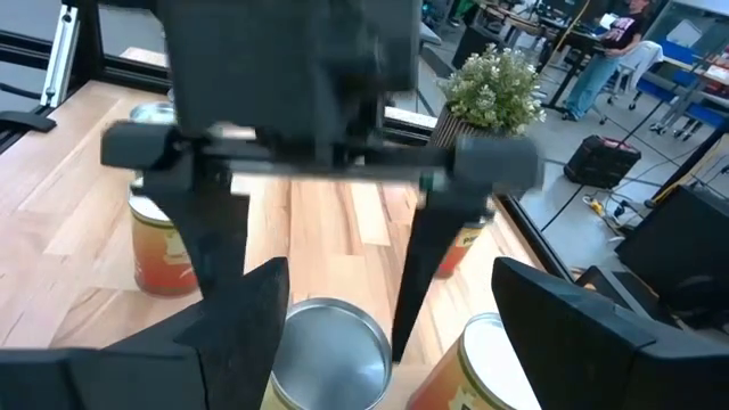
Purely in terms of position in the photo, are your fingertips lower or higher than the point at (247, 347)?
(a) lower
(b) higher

b

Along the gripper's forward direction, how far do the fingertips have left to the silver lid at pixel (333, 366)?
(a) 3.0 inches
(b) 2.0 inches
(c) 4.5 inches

b

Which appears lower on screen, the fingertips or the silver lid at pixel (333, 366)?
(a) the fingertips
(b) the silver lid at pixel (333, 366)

b

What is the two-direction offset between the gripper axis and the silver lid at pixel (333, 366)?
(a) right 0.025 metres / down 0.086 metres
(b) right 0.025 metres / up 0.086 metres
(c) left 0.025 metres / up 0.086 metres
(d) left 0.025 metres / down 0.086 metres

d

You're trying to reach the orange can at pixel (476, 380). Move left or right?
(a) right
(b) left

a

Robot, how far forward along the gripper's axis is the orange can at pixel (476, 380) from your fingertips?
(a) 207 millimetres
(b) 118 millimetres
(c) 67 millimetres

c

